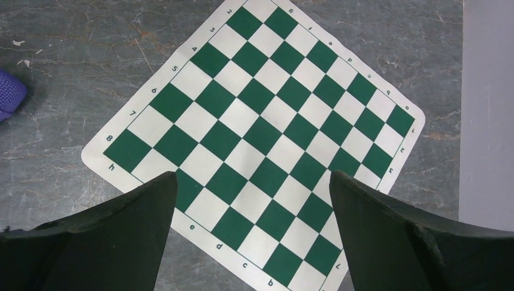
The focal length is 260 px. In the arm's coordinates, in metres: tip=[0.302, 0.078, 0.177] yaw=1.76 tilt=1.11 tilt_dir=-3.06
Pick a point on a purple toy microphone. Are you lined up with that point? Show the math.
Purple toy microphone: pixel (13, 90)
Going straight down, the gripper lands at: (224, 189)
Offset right in the image ≈ -0.210 m
Offset up in the image ≈ 0.090 m
Image right, in the arm's axes = (cos(yaw), sin(yaw)) = (cos(1.76), sin(1.76)) = (-0.188, 0.982)
Image up, in the arm's axes = (-sin(yaw), cos(yaw)) = (-0.982, -0.188)
Move = offset right × image right + offset up × image up = -0.210 × (-0.188, 0.982) + 0.090 × (-0.982, -0.188) = (-0.049, -0.223) m
New position = tip + move = (0.302, 0.078) + (-0.049, -0.223) = (0.253, -0.145) m
Distance to move = √((-0.049)² + (-0.223)²) = 0.228 m
Lined up (within 0.02 m)? 0.228 ≥ 0.02, so no
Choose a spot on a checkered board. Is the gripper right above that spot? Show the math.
Checkered board: pixel (263, 111)
Going straight down, the gripper lands at: (224, 189)
Offset right in the image ≈ 0.046 m
Offset up in the image ≈ 0.099 m
Image right, in the arm's axes = (cos(yaw), sin(yaw)) = (cos(1.76), sin(1.76)) = (-0.188, 0.982)
Image up, in the arm's axes = (-sin(yaw), cos(yaw)) = (-0.982, -0.188)
Move = offset right × image right + offset up × image up = 0.046 × (-0.188, 0.982) + 0.099 × (-0.982, -0.188) = (-0.106, 0.027) m
New position = tip + move = (0.302, 0.078) + (-0.106, 0.027) = (0.196, 0.105) m
Distance to move = √((-0.106)² + 0.027²) = 0.109 m
Lined up (within 0.02 m)? 0.109 ≥ 0.02, so no
